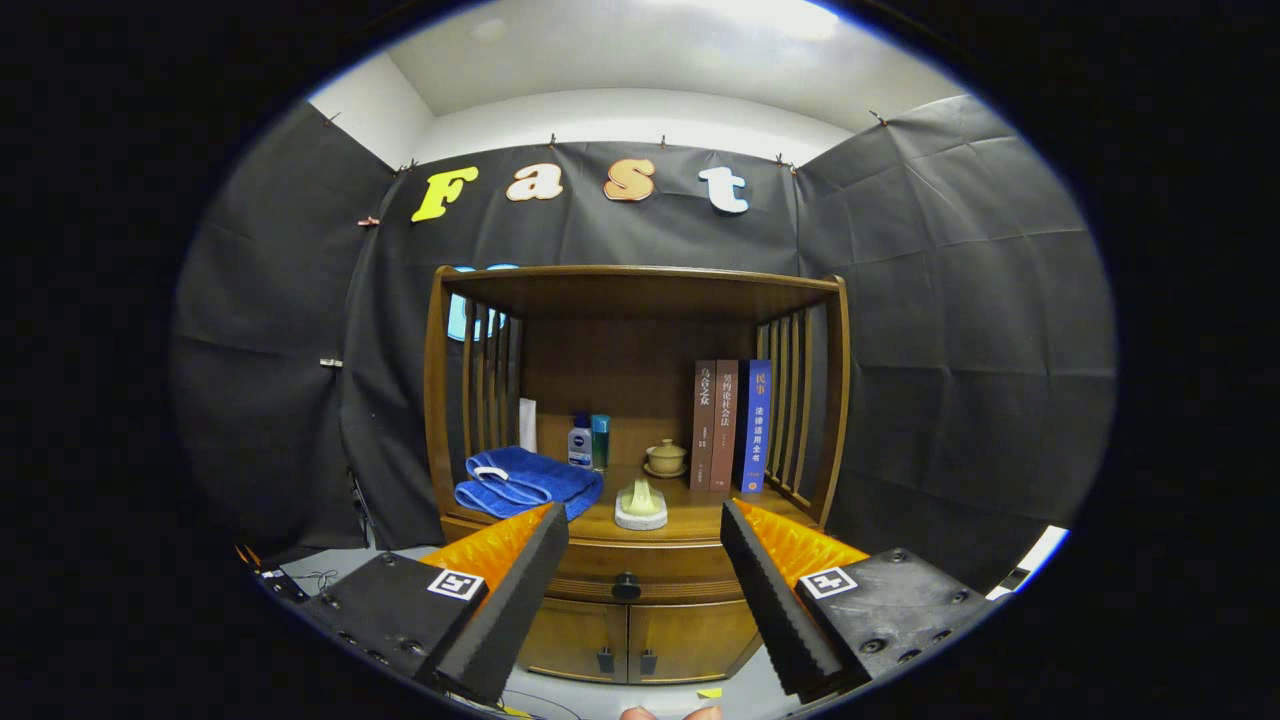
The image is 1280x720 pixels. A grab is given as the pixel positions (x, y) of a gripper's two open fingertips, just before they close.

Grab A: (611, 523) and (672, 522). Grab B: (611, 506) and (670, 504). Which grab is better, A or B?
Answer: B

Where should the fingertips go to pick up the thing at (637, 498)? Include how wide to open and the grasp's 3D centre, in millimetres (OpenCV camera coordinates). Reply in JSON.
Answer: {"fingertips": [[612, 500], [670, 501]], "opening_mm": 86, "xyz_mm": [-10, 217, 451]}

